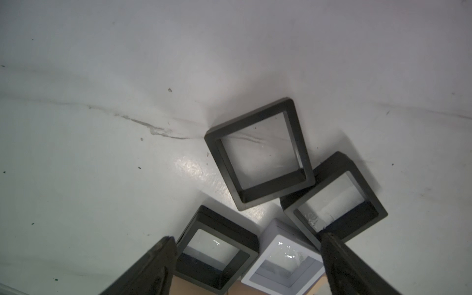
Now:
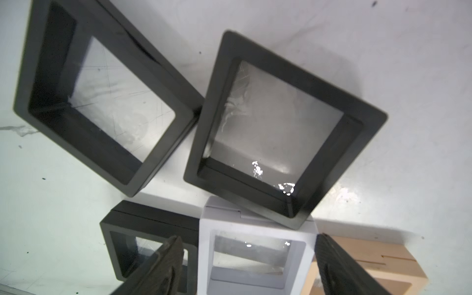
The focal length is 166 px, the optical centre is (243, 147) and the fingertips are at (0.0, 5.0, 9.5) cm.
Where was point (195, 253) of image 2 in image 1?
[254, 256]
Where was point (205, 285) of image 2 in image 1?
[251, 275]
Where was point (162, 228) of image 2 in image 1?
[236, 236]
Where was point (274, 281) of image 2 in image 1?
[286, 281]
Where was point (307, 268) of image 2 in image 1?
[318, 277]
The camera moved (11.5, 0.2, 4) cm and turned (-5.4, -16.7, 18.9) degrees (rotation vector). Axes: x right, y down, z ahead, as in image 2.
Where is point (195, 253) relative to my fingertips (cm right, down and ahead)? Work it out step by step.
In image 1: (254, 256)
Lens distortion: small
Corrected for the turn = (254, 256) rotated by (5.4, 16.7, -18.9) degrees = (337, 226)
Shift in x = 337 - 195 = 142 px
Pixels from centre = 337 - 243 = 94 px
Depth = (focal length * move right - pixels from centre * move ahead) / shift = (166 * 11.5 - 94 * 4) / 142 = (1909 - 376) / 142 = 1533 / 142 = 10.8 cm
Right of the camera: about -3.2 cm
Down from the camera: about 6.4 cm
Offset = (right, down, depth) - fingertips = (-3.2, 6.4, 10.8) - (0.0, 5.0, 9.5) = (-3.2, 1.4, 1.3) cm
Would the fingertips close on that exact spot? maybe
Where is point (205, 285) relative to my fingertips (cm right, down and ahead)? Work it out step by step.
In image 1: (251, 275)
Lens distortion: small
Corrected for the turn = (251, 275) rotated by (5.4, 16.7, -18.9) degrees = (340, 245)
Shift in x = 340 - 205 = 135 px
Pixels from centre = 340 - 243 = 97 px
Depth = (focal length * move right - pixels from centre * move ahead) / shift = (166 * 11.5 - 97 * 4) / 135 = (1909 - 388) / 135 = 1521 / 135 = 11.3 cm
Right of the camera: about -2.6 cm
Down from the camera: about 8.8 cm
Offset = (right, down, depth) - fingertips = (-2.6, 8.8, 11.3) - (0.0, 5.0, 9.5) = (-2.6, 3.8, 1.8) cm
Would the fingertips close on that exact spot? no
